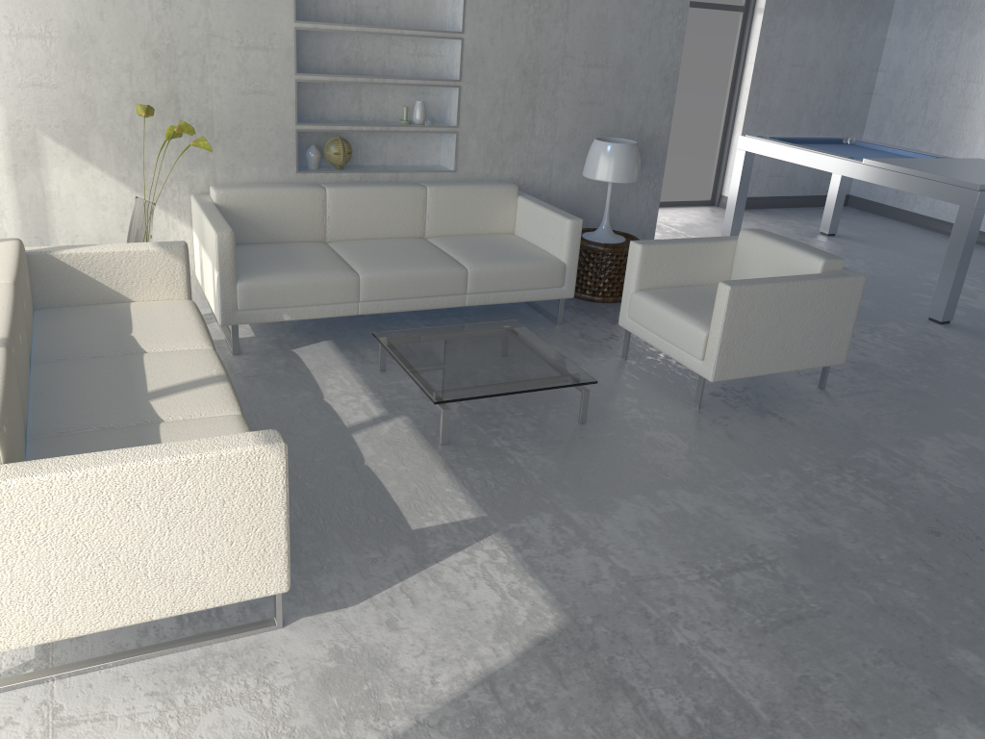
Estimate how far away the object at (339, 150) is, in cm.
475.6
